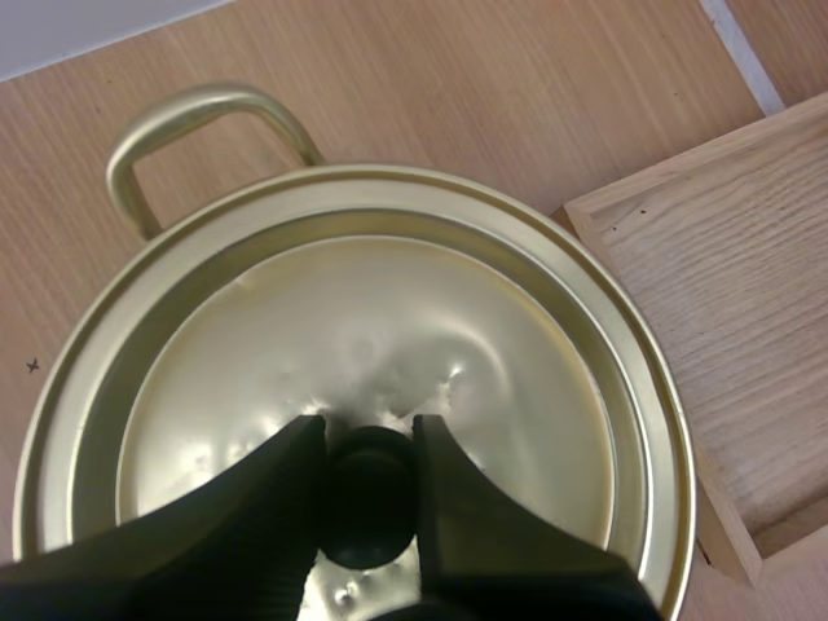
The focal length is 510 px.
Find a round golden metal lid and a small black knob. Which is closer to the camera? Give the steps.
Round golden metal lid: pixel (388, 311), depth ≈ 14.0 cm
Small black knob: pixel (368, 509), depth ≈ 11.4 cm
Comparison: 11.4 < 14.0
Answer: small black knob
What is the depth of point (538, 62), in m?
0.230
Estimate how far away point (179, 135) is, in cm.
12.3
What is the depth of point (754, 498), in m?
0.203
